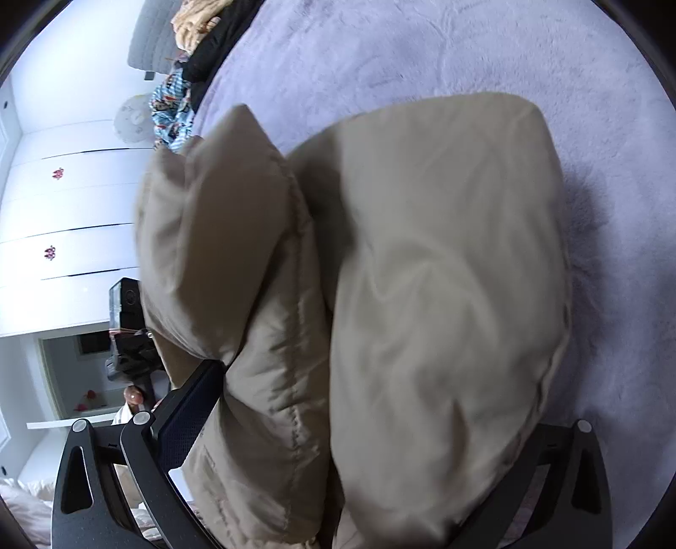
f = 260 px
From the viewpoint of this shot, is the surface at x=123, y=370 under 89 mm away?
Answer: No.
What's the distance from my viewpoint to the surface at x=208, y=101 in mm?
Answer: Around 447 mm.
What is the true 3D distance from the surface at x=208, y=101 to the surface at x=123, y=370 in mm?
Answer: Around 588 mm.
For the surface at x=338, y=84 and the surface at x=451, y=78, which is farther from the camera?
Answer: The surface at x=338, y=84.
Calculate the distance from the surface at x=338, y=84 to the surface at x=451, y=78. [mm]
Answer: Around 91 mm.
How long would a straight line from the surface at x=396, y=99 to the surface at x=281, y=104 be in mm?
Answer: Around 146 mm.
